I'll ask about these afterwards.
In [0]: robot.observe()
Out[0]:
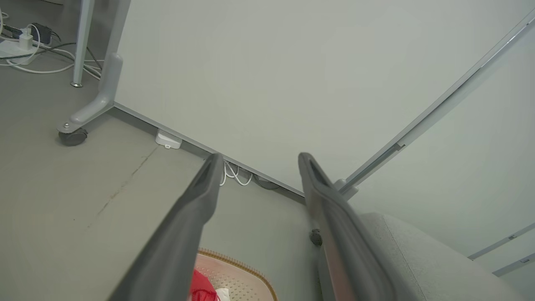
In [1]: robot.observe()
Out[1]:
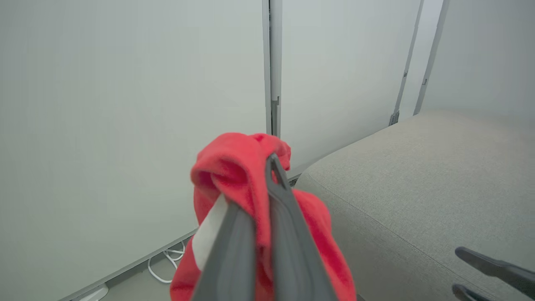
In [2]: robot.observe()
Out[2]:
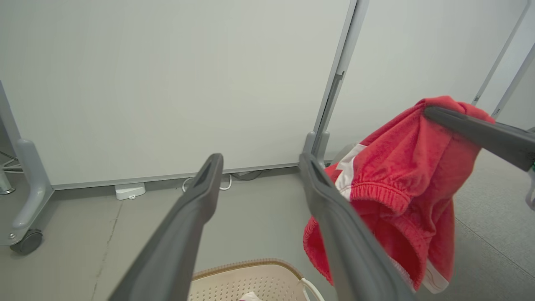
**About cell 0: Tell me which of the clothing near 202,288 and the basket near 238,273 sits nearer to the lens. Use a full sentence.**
Of the clothing near 202,288 and the basket near 238,273, the shallower in depth is the clothing.

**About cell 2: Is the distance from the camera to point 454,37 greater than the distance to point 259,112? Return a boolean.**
True

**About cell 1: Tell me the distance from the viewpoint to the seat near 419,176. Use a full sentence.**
Seen from the camera, the seat near 419,176 lies at a depth of 51.9 cm.

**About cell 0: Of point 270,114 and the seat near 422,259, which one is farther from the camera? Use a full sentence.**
Between the seat near 422,259 and point 270,114, the more distant from the lens is point 270,114.

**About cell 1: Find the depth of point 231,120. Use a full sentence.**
The estimated depth of point 231,120 from the camera is 69.5 cm.

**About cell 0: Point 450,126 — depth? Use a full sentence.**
The scene depth at point 450,126 is 73.8 cm.

